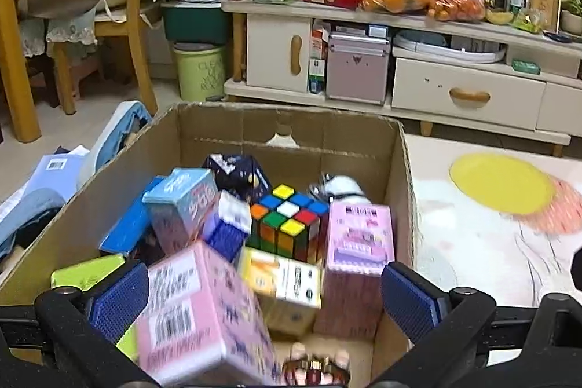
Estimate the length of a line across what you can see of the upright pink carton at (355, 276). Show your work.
Actual size ≈ 8.7 cm
Edges: (347, 338), (366, 203)
Apparent size = √((366 - 347)² + (338 - 203)²) = 136 px
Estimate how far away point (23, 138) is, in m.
1.36
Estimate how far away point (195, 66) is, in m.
1.55
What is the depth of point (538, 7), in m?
1.19
